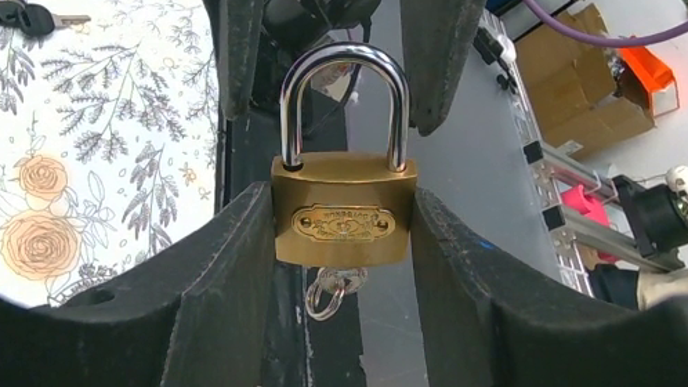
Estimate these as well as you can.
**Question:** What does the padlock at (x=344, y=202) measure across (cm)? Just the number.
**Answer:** 3.1

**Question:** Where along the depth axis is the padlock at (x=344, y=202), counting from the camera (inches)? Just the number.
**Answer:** 5.4

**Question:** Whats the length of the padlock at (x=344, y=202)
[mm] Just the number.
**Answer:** 60

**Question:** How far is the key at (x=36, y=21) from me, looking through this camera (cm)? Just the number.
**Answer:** 35.1

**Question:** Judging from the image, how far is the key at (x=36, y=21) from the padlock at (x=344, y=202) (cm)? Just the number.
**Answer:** 30.8

